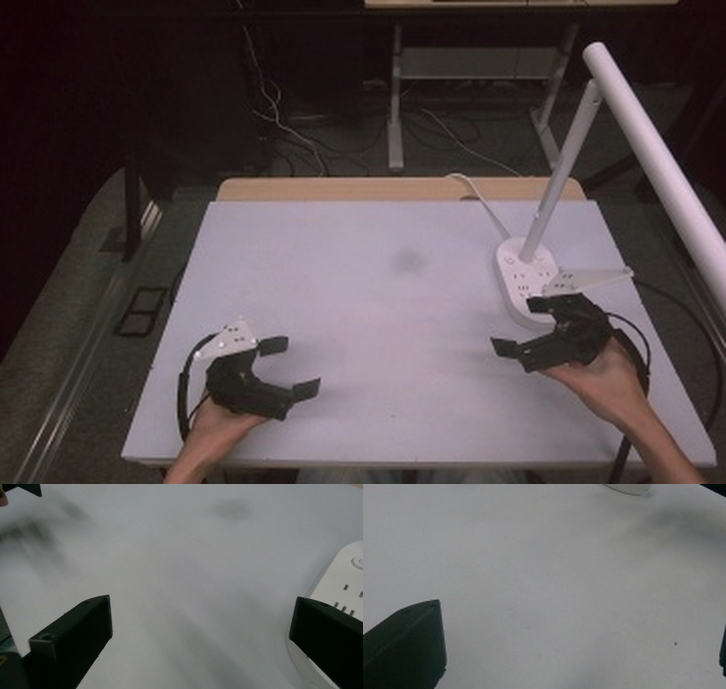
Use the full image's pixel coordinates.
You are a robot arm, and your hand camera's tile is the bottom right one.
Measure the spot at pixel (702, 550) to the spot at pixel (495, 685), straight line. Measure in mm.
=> About 306 millimeters, straight-line.
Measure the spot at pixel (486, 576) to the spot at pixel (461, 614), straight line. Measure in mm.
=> About 41 millimeters, straight-line.
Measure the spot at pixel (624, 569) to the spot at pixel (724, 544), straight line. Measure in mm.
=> About 196 millimeters, straight-line.
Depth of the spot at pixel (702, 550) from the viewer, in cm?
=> Approximately 34.3 centimeters.
